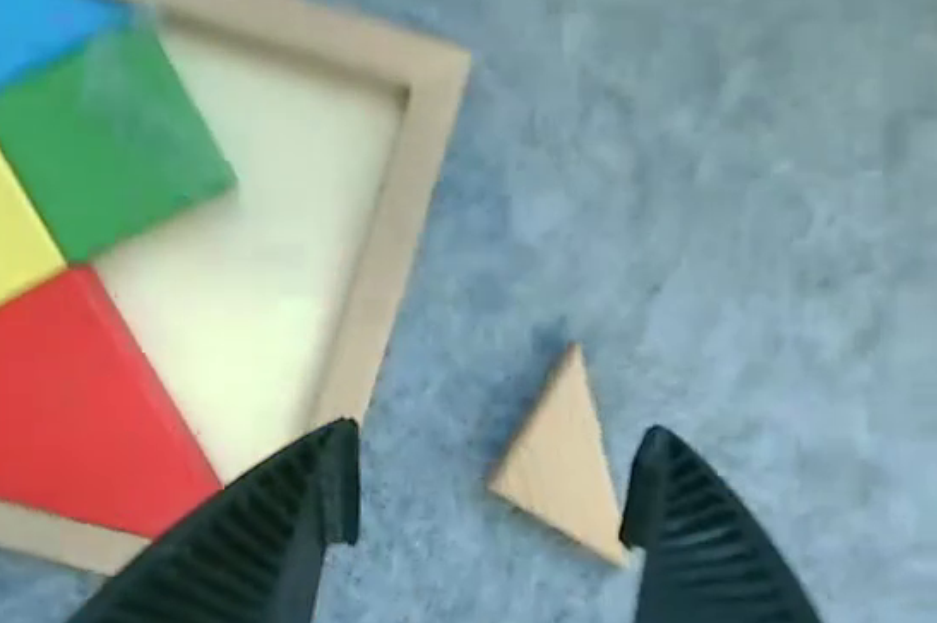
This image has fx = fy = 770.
Q: If this photo were flipped horizontally, which side of the tan triangle seen at <554, 469> would the green square appear on, right or left?
A: Right
Q: Poking the green square so it moves away from the image's vertical centre line: right or left side?
A: Right
Q: Plotting raw top-origin pixel (x, y) centers on a standard y-up chart, which point sits nearer the chart's top, the light blue triangle seen at <2, 23> or the tan triangle seen at <554, 469>?
A: The tan triangle
Q: From the camera's view, the light blue triangle seen at <2, 23> is on which side of the tan triangle seen at <554, 469>: right or left?
A: Left
Q: Would the light blue triangle seen at <2, 23> get closer to the centre if the camera's view shifted left?
A: Yes
